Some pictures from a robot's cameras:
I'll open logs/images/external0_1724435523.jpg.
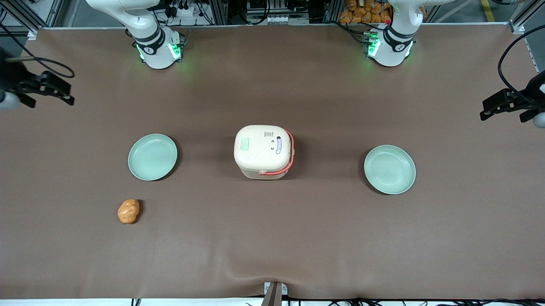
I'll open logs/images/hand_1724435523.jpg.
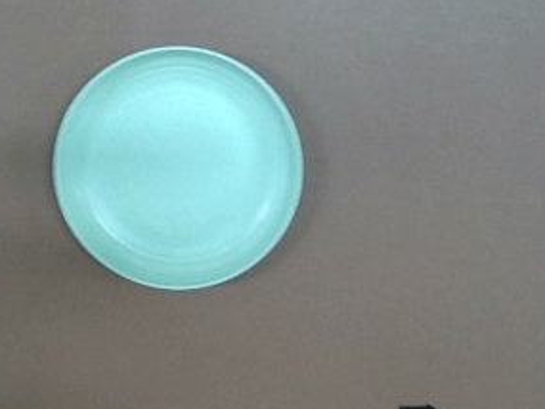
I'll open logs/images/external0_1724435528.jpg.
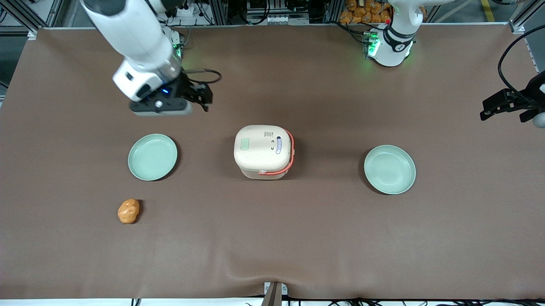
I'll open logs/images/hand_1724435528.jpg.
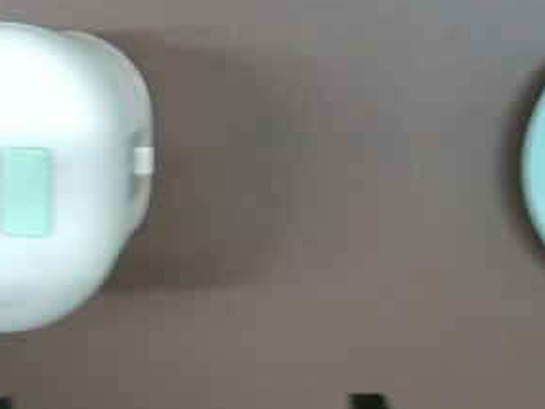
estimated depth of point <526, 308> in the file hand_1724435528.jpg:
555 millimetres.
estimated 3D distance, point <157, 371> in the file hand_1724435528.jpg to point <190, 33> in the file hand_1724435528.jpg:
256 millimetres.
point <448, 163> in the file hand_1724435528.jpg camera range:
533 millimetres.
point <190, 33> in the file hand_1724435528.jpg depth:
515 millimetres.
